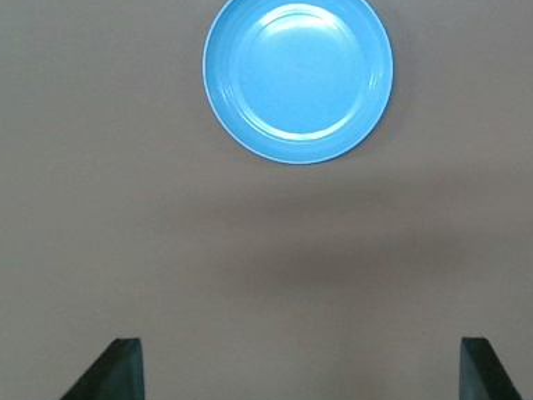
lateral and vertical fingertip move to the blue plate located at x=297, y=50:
0.03 m to the left; 0.13 m up.
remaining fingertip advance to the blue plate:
0.42 m.
